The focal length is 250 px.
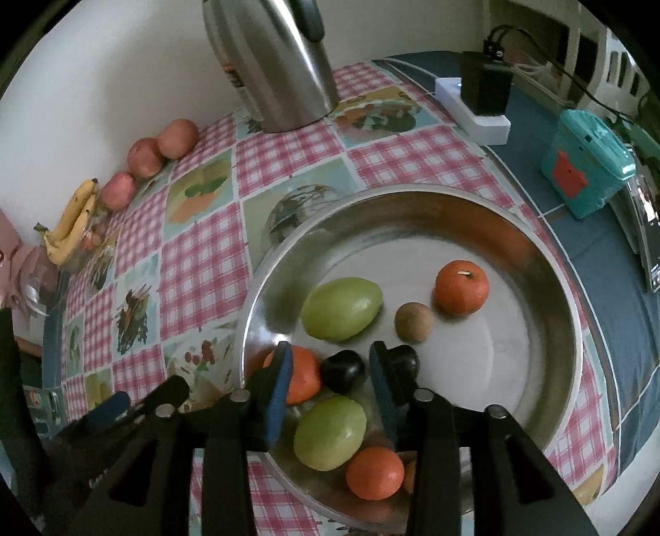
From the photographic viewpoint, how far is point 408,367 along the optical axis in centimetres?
14.0

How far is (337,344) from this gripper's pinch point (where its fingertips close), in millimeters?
49

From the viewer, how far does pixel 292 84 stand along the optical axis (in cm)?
22.5

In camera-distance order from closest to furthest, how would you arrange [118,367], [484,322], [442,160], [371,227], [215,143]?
[484,322], [371,227], [442,160], [118,367], [215,143]

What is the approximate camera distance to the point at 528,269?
13.8 centimetres

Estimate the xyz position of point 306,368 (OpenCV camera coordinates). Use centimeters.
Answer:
(-1.4, 5.2, 14.8)

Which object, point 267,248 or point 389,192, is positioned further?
point 267,248

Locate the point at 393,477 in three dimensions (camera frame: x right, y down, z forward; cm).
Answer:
(3.7, 11.1, 11.1)

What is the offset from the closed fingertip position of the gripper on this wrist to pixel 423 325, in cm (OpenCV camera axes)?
(5.7, -1.1, 1.7)

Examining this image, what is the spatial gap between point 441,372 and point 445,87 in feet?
1.01

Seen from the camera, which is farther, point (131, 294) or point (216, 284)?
point (131, 294)

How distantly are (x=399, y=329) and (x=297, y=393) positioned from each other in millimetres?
76

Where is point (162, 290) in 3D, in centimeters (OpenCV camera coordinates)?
(-18.9, 0.8, 24.3)

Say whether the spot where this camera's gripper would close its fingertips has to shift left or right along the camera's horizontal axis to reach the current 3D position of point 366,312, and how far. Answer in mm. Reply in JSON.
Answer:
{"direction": "right", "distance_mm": 22}

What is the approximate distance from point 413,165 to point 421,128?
6.3 cm

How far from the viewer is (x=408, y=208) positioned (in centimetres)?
17.5

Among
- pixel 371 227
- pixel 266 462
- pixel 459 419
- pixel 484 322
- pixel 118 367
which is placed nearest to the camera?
pixel 459 419

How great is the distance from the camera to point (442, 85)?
0.22 meters

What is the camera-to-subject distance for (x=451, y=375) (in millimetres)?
150

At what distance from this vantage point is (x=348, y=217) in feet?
0.59

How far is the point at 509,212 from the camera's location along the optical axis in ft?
0.46

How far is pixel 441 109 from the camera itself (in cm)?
23.3

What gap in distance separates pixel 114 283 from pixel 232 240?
24.0 cm

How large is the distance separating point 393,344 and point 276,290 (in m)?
0.09

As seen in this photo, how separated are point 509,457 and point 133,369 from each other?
0.34 m

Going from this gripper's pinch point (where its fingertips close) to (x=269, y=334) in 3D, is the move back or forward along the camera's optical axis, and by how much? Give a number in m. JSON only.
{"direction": "forward", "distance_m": 0.046}

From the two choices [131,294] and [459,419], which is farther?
[131,294]
